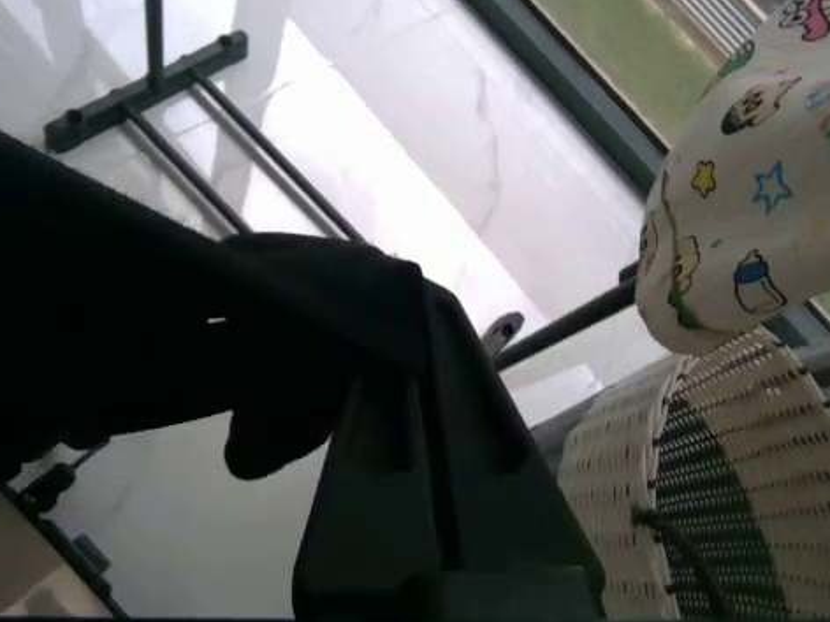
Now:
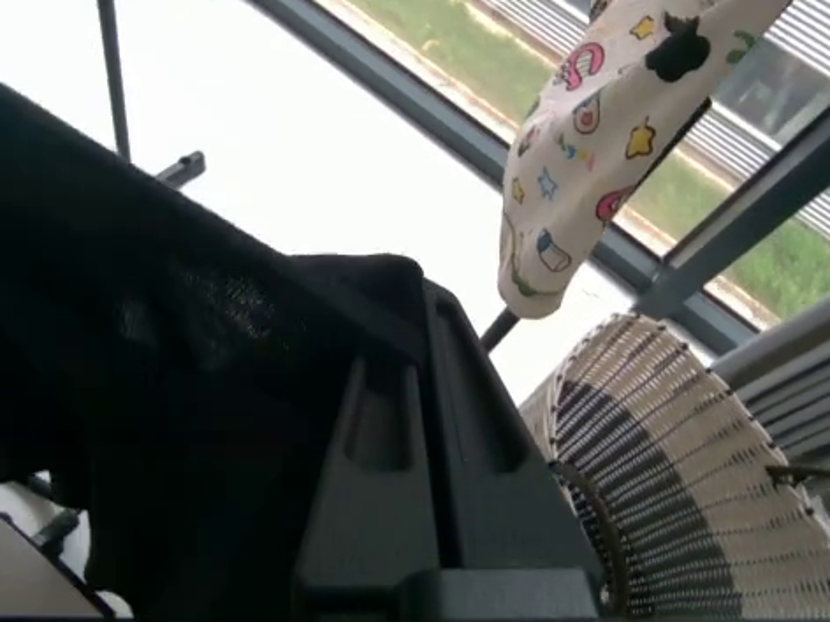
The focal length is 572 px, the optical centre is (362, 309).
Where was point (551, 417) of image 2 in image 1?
[652, 453]
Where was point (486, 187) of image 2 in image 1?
[561, 117]
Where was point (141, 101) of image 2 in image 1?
out of view
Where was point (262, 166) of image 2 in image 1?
[312, 56]
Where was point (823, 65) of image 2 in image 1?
out of view
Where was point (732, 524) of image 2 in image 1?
[804, 571]
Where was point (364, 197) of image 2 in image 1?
[425, 112]
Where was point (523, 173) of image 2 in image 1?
[726, 157]
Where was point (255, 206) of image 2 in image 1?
[300, 106]
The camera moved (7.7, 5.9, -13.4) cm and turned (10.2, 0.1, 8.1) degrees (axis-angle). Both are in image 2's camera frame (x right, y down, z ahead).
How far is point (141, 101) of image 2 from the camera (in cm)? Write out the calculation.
Same point in image 1: out of view, so can't triangulate
Estimated depth ≈ 134.8 cm
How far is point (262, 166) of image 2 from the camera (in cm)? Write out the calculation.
Same point in image 1: (312, 56)
Lens distortion: small
Without the rotation = (312, 56) rotated by (-10.2, -0.1, -8.1) degrees = (288, 178)
Shift in x = 288 - 262 = 26 px
Pixels from centre = 288 - 362 = -74 px
Depth = (focal length · move right - pixels from centre · move ahead) / shift = (572 · 7.7 - (-74) · (-13.4)) / 26 = (4404.4 - 991.6) / 26 = 3412.8 / 26 = 131.3 cm
